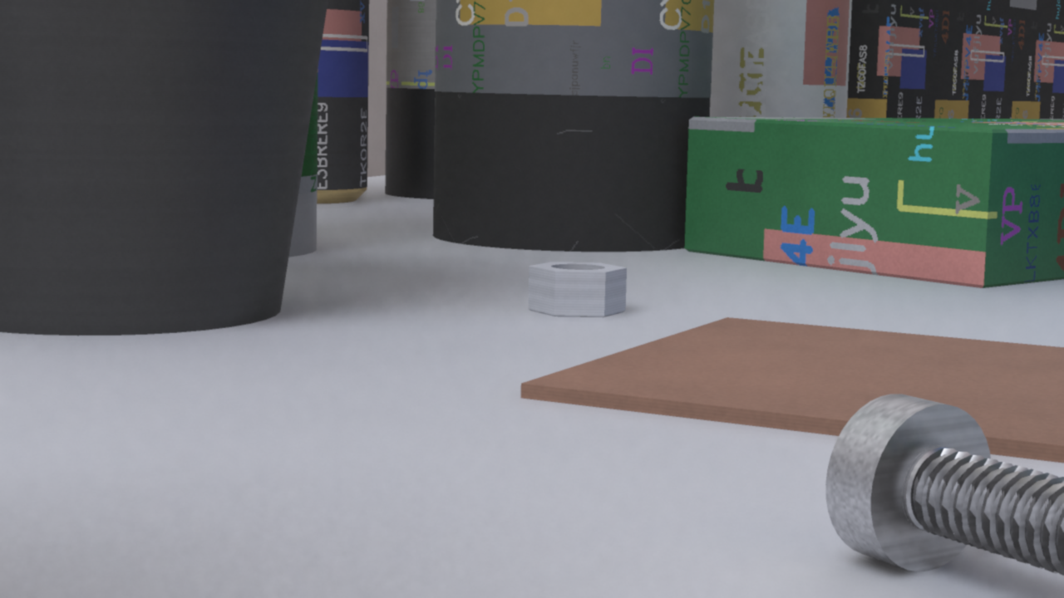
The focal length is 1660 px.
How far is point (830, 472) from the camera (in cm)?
14.8
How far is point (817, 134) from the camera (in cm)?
39.9
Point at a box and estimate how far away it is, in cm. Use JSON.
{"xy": [882, 195], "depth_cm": 38.5}
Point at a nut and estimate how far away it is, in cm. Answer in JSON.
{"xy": [577, 289], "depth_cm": 30.6}
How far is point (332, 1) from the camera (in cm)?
56.0
